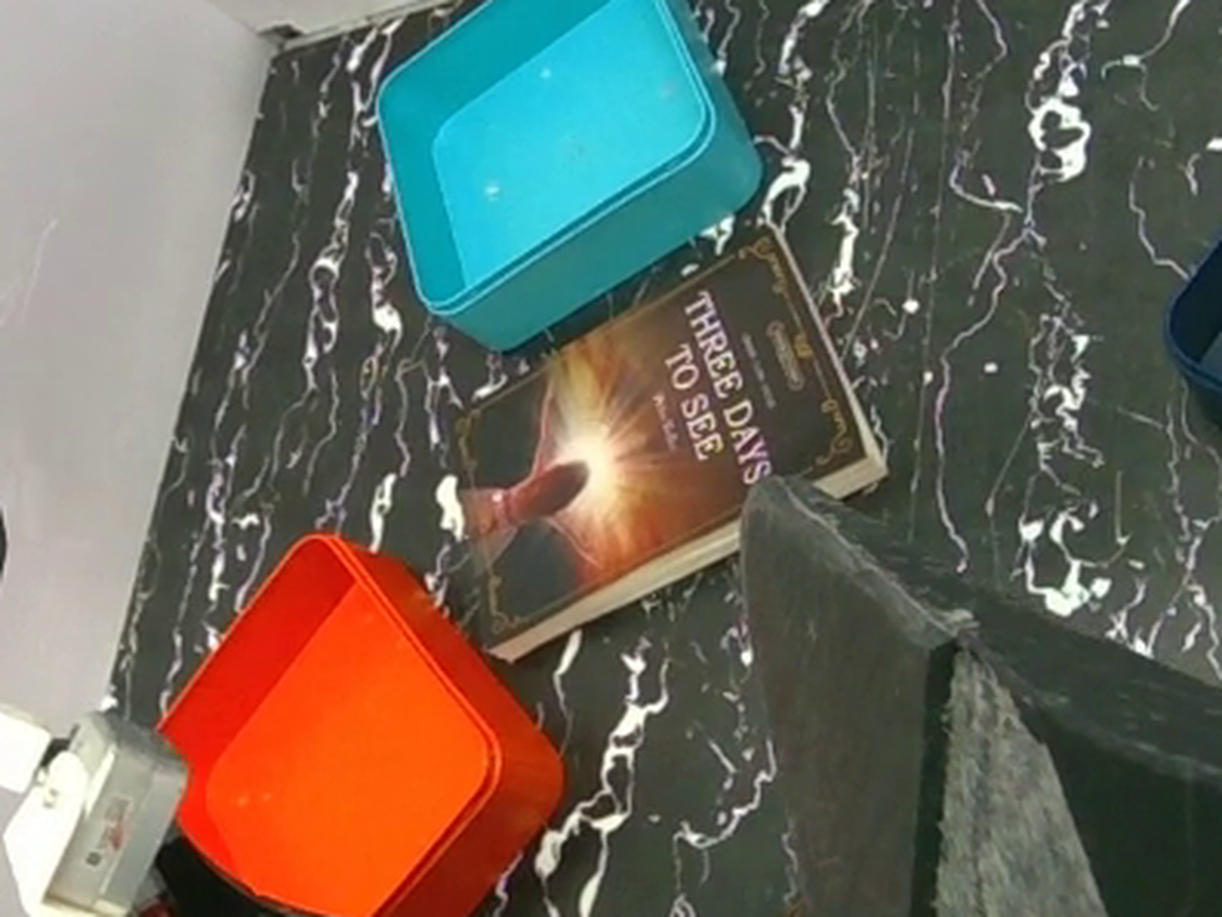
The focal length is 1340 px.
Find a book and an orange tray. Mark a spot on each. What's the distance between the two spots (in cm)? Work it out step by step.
Book: at (694, 398), depth: about 64.4 cm
Orange tray: at (377, 767), depth: about 69.1 cm
Gap across the image: about 24.7 cm
Depth gap = 69.1 - 64.4 = 4.7 cm
Straight-line distance = sqrt(gap across the image^2 + depth gap^2) = sqrt(24.7^2 + 4.7^2) = 25.1 cm
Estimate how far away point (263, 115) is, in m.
0.99
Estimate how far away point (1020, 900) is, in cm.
8.2
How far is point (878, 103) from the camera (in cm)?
65.4
